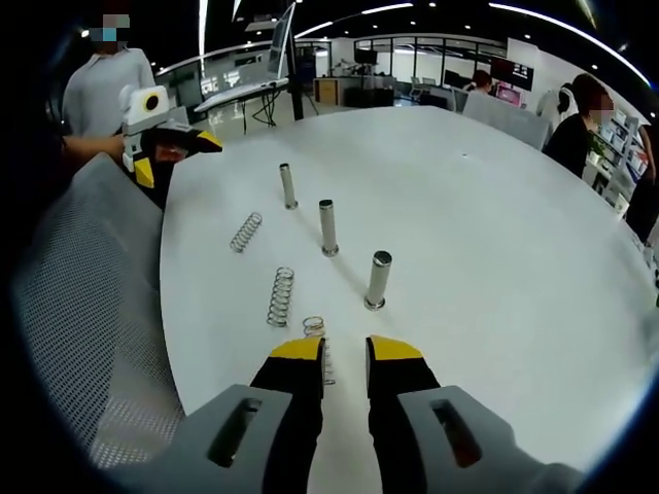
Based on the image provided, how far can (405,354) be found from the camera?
82mm

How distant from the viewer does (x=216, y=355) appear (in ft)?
0.452

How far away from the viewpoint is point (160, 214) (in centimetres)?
28.2

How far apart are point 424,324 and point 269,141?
0.525 m

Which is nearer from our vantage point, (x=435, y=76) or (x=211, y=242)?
(x=211, y=242)

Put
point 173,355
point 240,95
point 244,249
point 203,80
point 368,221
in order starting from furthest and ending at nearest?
point 203,80
point 240,95
point 368,221
point 244,249
point 173,355

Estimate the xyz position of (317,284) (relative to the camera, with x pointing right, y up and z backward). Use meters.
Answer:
(-0.018, -0.037, -0.188)

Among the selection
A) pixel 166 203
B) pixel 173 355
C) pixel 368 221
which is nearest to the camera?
pixel 173 355

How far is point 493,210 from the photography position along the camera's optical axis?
10.32 inches

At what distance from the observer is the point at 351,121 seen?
1.949 feet

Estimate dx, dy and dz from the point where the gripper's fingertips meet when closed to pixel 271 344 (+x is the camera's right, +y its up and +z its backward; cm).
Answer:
(-5.5, -1.7, -2.3)

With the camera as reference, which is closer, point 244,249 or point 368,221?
point 244,249

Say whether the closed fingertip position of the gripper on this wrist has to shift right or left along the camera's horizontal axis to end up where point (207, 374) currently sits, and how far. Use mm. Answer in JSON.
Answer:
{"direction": "left", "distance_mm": 107}

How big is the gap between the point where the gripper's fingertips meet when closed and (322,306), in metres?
0.051

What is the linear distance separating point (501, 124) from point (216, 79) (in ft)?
17.693

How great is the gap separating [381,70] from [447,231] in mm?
5832

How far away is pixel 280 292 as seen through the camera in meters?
0.182

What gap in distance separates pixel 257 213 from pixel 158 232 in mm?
188

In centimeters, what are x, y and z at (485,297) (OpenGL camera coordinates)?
(13.8, -5.2, -16.5)

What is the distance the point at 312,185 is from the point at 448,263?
21.3 centimetres

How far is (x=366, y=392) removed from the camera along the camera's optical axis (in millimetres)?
121

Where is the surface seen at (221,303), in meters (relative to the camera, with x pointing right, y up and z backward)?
(-0.106, -0.056, -0.174)

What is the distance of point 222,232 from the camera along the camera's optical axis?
0.245m

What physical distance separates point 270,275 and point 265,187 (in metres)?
0.172

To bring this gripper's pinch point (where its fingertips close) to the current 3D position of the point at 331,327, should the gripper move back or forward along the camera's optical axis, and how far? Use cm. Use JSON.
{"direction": "forward", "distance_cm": 3.3}

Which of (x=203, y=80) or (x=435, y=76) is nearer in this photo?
(x=203, y=80)

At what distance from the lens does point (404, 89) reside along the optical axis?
163.69 inches
